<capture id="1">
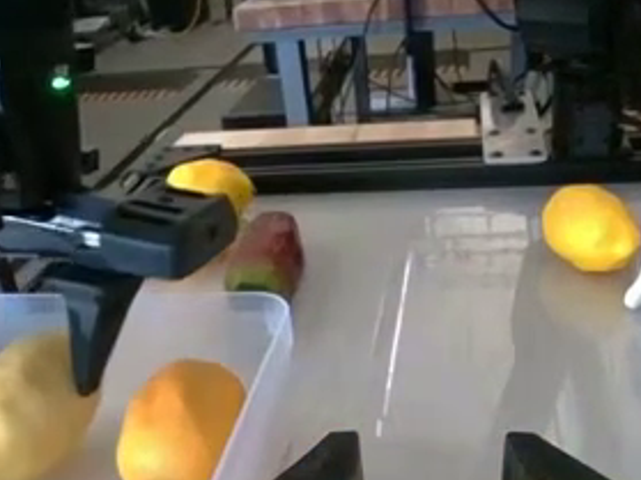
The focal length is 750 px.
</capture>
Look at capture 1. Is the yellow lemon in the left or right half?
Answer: right
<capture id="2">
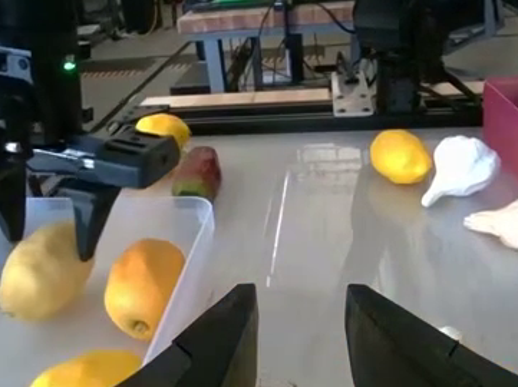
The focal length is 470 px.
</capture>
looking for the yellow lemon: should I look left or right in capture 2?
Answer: right
